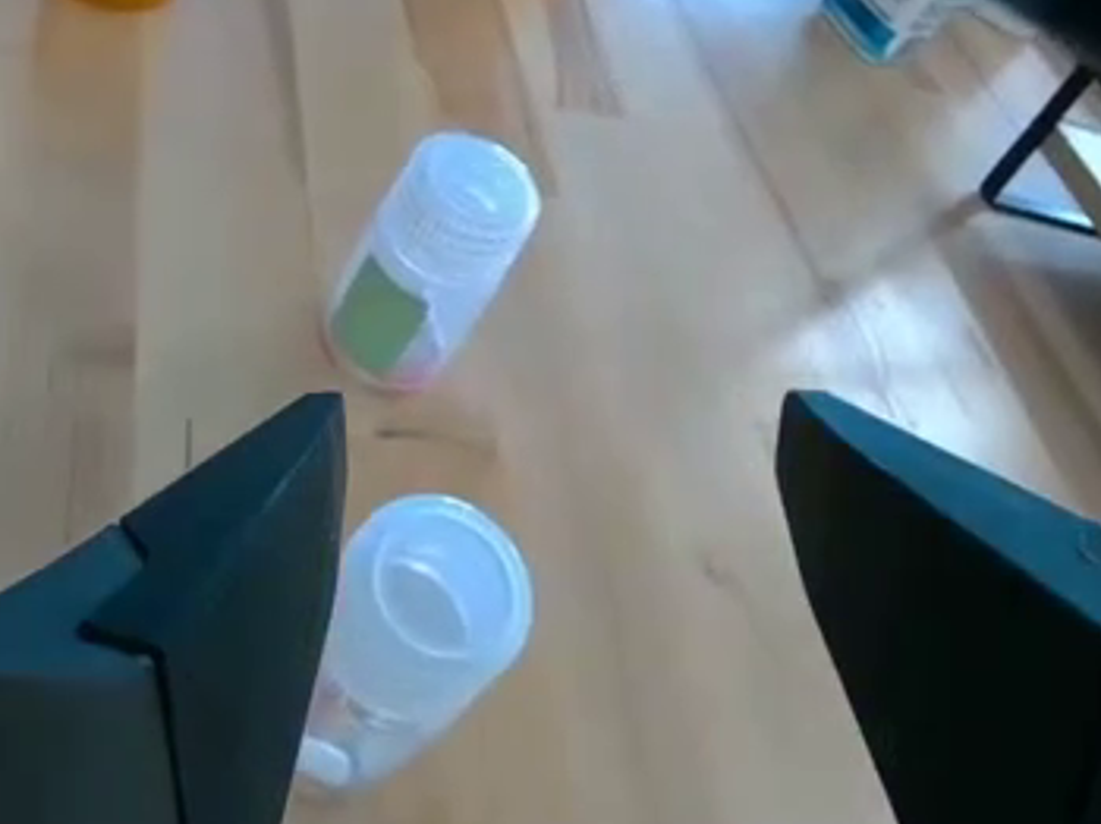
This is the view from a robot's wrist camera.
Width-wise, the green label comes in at 20 mm.
